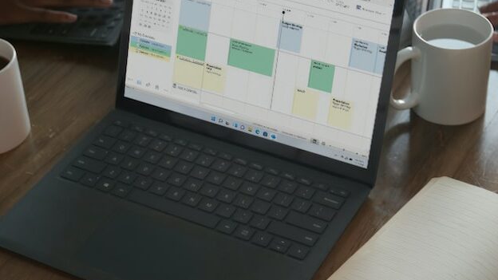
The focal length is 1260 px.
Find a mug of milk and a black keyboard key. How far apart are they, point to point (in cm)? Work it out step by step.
Mug of milk: pixel (448, 66), depth ≈ 126.5 cm
Black keyboard key: pixel (174, 208), depth ≈ 119.6 cm
Offset across the image ≈ 29.9 cm
Depth offset = 126.5 - 119.6 = 6.9 cm
Distance = sqrt(offset across the image^2 + depth offset^2) = sqrt(29.9^2 + 6.9^2) = 30.7 cm
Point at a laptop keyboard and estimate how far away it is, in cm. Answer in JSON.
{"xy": [209, 187], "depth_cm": 121.3}
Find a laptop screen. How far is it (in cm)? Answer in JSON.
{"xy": [258, 42], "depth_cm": 121.9}
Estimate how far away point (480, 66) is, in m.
1.273
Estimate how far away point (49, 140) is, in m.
1.299
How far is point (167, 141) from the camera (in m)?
1.261
